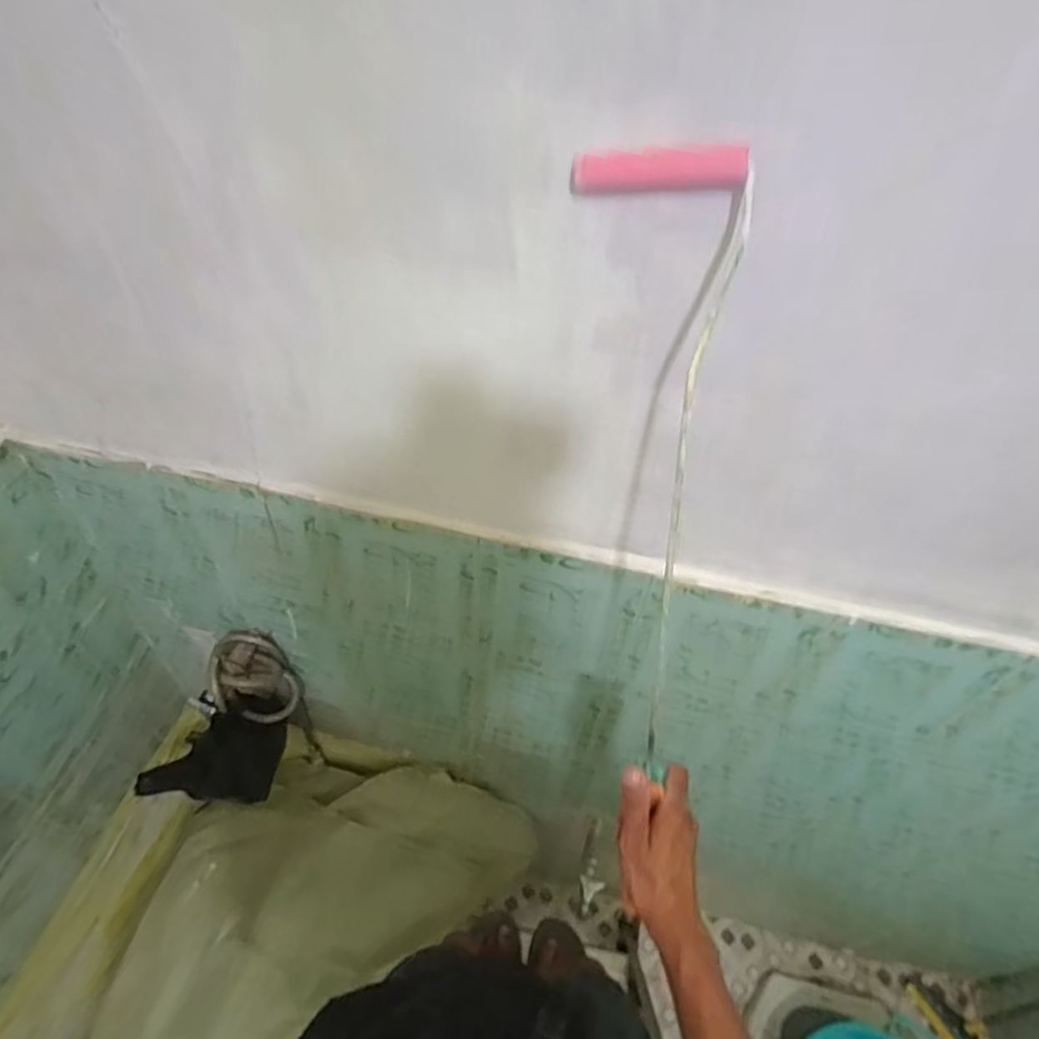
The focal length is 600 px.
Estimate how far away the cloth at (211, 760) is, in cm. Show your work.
Endpoints: (137, 776), (271, 786)
Physical size ≈ 23.1 cm
Apparent size = √((271 - 137)² + (786 - 776)²) = 134 px
Depth = focal length · physical size / apparent size = 600 · 23.1 / 134 = 103.4 cm
